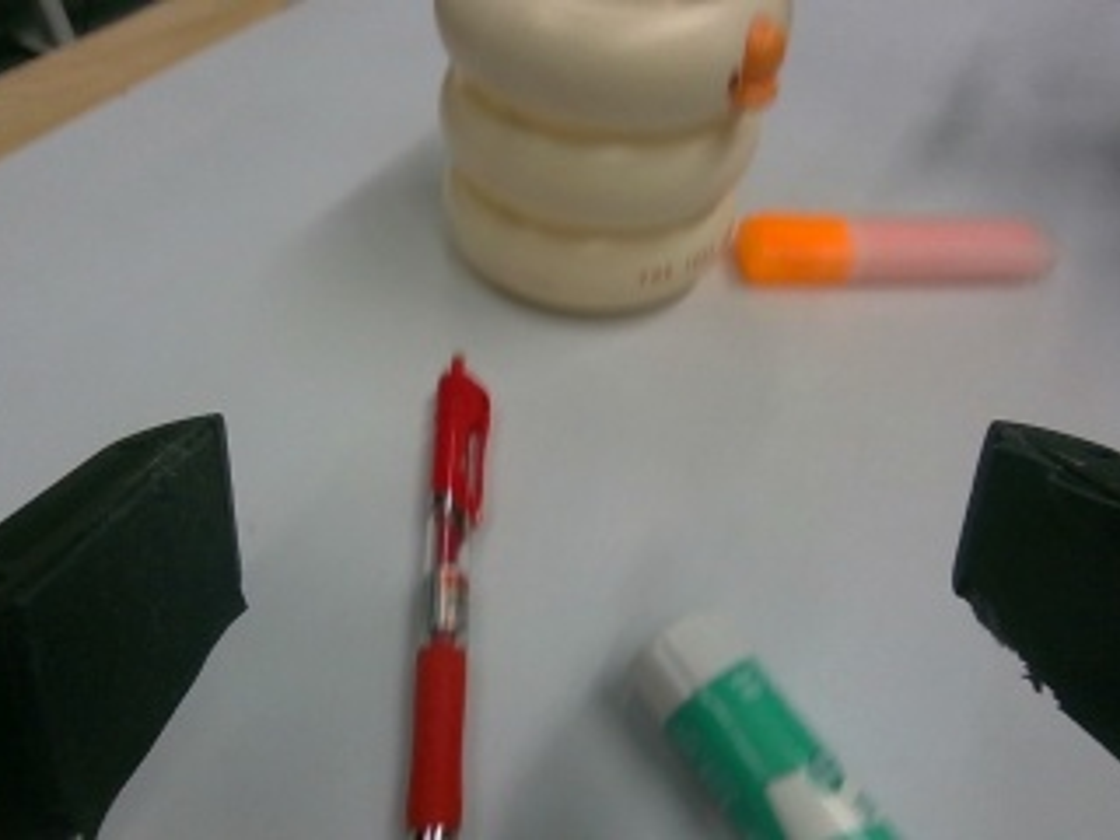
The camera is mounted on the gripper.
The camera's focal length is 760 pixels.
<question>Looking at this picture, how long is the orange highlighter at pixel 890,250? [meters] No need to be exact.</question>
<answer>0.12 m</answer>
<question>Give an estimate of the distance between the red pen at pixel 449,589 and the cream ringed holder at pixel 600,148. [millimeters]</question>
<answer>125 mm</answer>
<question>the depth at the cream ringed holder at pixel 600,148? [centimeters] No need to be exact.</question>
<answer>21 cm</answer>
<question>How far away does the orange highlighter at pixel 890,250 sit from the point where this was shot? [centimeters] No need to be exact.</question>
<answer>27 cm</answer>
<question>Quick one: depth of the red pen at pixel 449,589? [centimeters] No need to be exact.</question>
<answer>18 cm</answer>
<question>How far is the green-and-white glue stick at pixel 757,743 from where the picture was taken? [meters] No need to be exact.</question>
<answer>0.15 m</answer>
